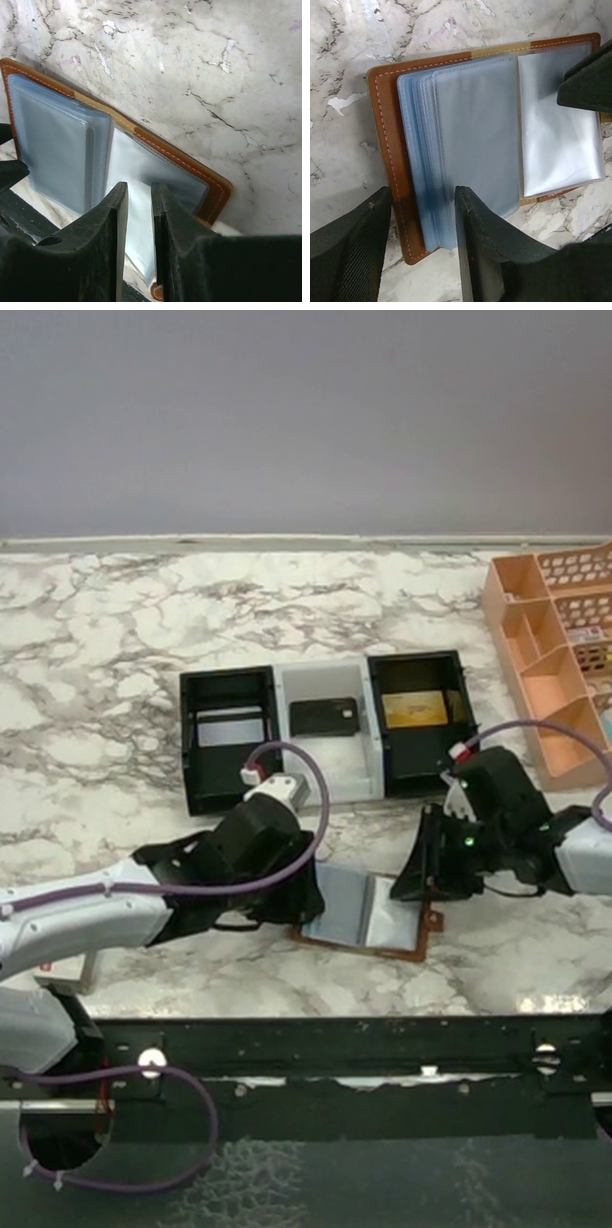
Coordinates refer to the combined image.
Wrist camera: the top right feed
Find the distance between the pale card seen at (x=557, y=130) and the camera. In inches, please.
7.7 inches
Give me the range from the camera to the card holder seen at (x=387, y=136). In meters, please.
0.145 meters
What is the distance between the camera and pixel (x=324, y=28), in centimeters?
12.8 centimeters
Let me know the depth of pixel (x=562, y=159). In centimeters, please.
20.1 centimeters
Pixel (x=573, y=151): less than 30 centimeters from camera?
yep
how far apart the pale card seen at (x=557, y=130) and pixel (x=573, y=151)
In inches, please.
0.8 inches
